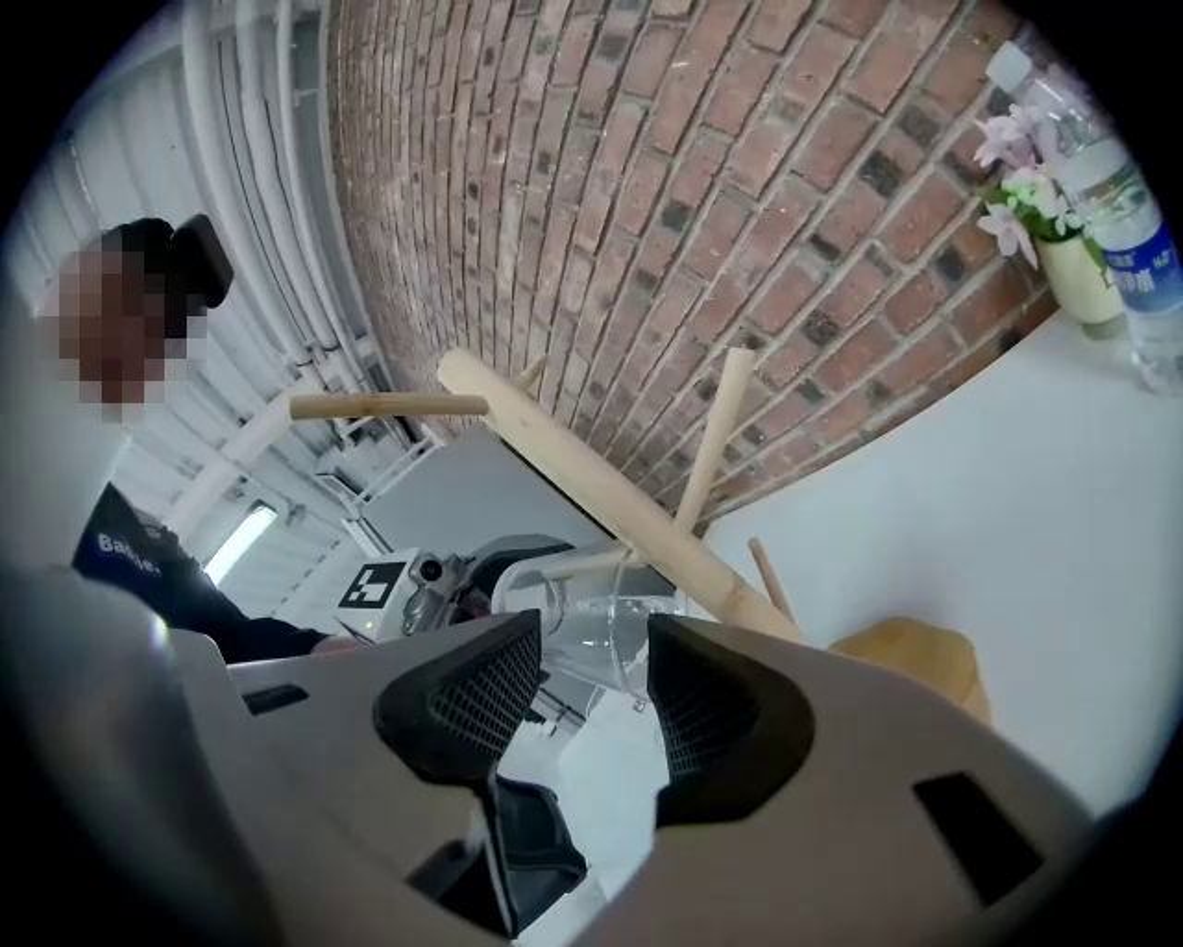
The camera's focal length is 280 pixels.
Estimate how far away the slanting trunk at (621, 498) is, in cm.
10.6
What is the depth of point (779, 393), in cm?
36.3
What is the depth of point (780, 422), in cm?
39.0
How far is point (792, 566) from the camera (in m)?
0.309
